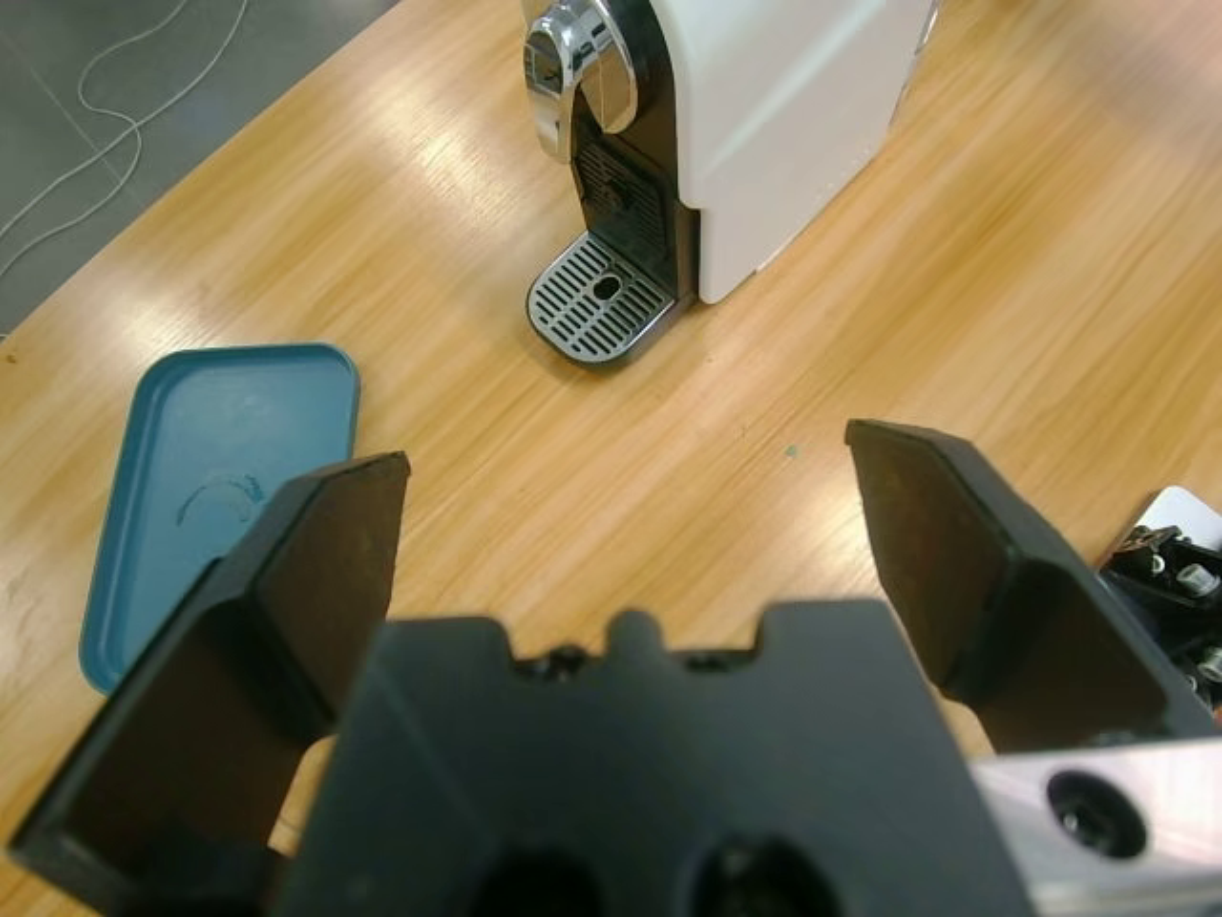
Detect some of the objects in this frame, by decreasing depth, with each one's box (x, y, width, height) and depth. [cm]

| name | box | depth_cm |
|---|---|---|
| blue plastic tray | [80, 344, 279, 349] | 40.3 |
| white coffee machine | [523, 0, 415, 367] | 24.5 |
| black mechanical part | [846, 420, 368, 333] | 7.3 |
| black mechanical part | [11, 453, 398, 462] | 6.0 |

